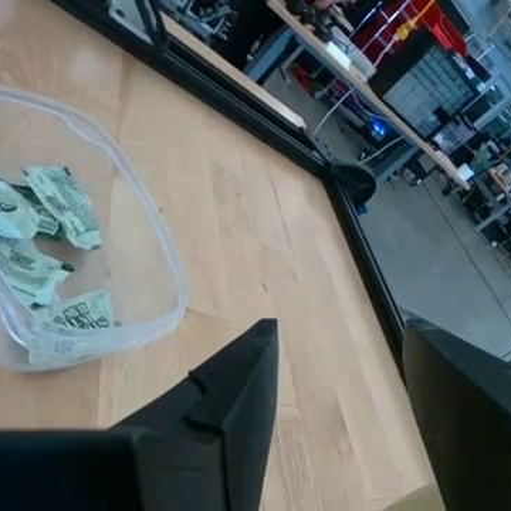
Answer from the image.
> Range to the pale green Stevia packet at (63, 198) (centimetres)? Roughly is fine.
27
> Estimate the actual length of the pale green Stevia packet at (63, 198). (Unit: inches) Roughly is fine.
2
